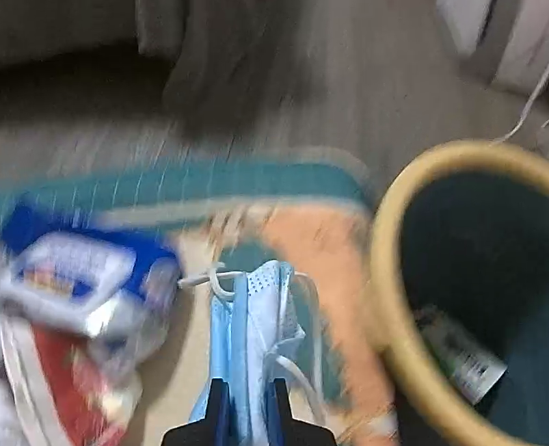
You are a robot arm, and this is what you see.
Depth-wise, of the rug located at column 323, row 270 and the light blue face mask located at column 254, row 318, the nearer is the light blue face mask.
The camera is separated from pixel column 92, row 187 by 0.331 m.
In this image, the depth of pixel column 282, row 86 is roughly 0.814 m.
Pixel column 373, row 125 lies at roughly 0.748 m from the camera.
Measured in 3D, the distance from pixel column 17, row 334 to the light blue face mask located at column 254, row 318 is 0.164 m.
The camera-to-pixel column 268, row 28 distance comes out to 0.969 m.
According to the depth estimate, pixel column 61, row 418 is 0.193 m from the camera.
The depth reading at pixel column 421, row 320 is 0.468 m.
